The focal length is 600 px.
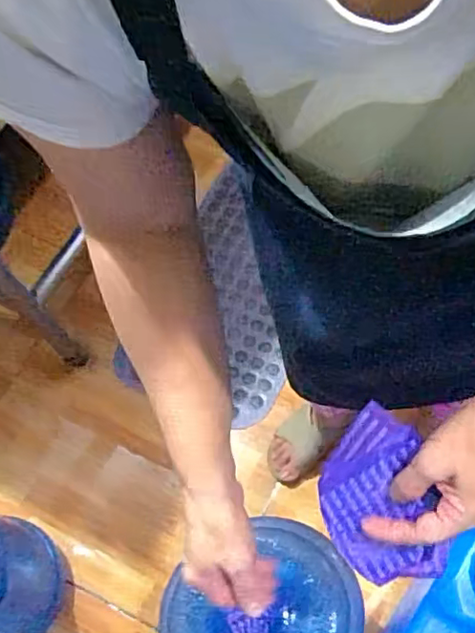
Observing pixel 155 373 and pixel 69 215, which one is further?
pixel 69 215

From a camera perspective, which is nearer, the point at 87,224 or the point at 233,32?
the point at 233,32

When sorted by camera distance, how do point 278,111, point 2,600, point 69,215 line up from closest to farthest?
point 278,111
point 2,600
point 69,215

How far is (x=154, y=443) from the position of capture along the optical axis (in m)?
1.239

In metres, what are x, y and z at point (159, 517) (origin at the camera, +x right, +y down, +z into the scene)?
(-0.153, 0.397, 1.154)

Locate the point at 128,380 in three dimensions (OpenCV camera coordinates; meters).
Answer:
(-0.219, 0.141, 1.283)

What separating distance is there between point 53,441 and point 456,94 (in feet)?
3.826

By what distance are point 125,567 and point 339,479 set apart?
78.5cm

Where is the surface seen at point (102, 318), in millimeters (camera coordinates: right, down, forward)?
(-278, 17, 1355)

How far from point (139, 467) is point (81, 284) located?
15.96 inches

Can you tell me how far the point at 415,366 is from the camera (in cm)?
73.9

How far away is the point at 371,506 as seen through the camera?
431 mm

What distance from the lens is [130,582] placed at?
1.069m

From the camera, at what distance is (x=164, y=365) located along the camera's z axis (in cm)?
44.9

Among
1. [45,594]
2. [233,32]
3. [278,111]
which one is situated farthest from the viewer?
[45,594]

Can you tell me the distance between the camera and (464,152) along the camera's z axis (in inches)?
10.95

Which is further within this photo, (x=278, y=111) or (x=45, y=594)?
(x=45, y=594)

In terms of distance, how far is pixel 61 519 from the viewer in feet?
3.807

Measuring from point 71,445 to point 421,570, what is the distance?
0.975 metres

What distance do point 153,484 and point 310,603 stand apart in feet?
1.930

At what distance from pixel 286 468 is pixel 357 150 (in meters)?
0.894

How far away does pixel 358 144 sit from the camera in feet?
0.945

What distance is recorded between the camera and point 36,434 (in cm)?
127.1
